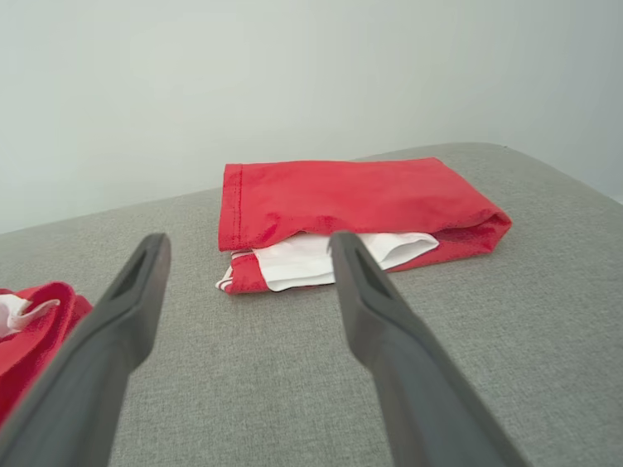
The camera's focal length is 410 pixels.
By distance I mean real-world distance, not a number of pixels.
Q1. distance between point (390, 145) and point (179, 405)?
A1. 48.1 centimeters

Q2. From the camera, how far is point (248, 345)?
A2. 24.3 centimeters

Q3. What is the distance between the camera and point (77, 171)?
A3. 54.6 centimeters

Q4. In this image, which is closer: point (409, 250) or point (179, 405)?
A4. point (179, 405)

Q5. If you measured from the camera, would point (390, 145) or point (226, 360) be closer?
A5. point (226, 360)

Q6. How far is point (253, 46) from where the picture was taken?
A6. 49.3 centimeters

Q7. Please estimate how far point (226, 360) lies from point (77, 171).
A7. 45.7 centimeters

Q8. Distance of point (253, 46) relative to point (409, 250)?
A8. 34.2 centimeters

